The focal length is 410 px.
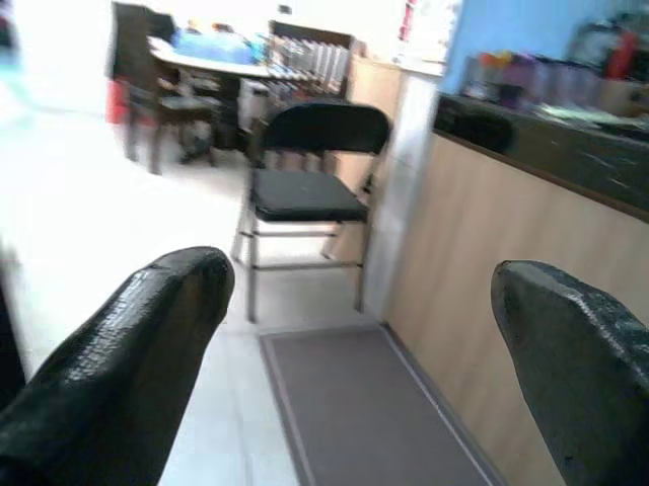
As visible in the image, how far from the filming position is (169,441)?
76 millimetres

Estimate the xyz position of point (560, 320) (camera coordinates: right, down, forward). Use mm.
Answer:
(44, 15, 76)

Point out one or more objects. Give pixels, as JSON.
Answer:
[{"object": "black folding chair", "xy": [305, 172]}, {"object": "grey mat", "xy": [356, 405]}, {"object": "wooden counter", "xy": [507, 254]}]

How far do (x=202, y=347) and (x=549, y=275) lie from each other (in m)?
0.075

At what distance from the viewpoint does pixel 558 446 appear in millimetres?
78

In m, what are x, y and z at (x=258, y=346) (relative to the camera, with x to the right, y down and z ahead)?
(-0.210, 0.338, 1.283)

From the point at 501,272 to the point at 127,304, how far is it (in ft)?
0.266

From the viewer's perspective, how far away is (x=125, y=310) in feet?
0.221

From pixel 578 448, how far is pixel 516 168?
0.967 meters

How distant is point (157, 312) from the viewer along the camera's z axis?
0.069m

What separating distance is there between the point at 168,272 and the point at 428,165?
1222 mm

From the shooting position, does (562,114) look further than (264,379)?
No

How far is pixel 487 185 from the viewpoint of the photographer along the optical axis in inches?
40.11

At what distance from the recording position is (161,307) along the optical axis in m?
0.070

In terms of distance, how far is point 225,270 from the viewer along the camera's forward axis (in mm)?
102

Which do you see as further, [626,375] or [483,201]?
[483,201]

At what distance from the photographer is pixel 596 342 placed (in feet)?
0.222
